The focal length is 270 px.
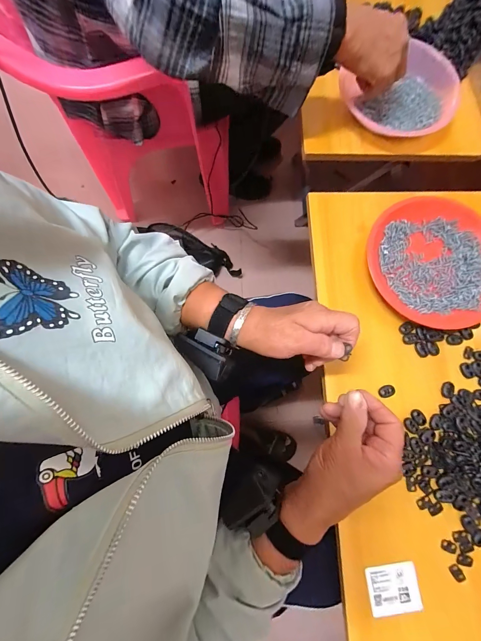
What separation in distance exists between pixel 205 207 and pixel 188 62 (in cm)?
77.5

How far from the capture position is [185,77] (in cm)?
34.6

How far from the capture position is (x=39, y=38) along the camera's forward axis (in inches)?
18.37

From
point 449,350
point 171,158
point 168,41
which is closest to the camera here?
point 168,41

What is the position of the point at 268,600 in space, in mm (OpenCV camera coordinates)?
(25, 256, 251)

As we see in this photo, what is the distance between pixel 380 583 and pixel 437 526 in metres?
0.096

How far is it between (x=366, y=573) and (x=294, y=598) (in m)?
0.123

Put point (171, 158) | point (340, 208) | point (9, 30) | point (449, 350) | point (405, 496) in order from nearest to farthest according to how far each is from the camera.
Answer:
1. point (405, 496)
2. point (449, 350)
3. point (340, 208)
4. point (9, 30)
5. point (171, 158)

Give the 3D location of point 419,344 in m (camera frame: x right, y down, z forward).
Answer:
(0.248, 0.033, 0.380)

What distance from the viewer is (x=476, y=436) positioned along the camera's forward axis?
0.351 metres

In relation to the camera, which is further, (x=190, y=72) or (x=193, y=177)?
(x=193, y=177)

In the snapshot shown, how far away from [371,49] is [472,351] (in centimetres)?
42.2

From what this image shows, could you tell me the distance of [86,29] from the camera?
1.451 ft

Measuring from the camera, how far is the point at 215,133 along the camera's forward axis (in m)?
0.688

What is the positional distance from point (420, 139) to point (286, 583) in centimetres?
62.7

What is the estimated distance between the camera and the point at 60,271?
181mm

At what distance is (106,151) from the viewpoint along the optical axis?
2.448ft

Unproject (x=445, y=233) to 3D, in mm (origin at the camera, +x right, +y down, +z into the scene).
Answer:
(306, -129, 408)

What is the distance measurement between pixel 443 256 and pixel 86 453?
493 millimetres

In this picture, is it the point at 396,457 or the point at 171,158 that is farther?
the point at 171,158

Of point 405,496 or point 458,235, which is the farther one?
point 458,235

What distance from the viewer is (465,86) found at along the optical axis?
0.482 meters

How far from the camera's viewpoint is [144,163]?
91.8cm
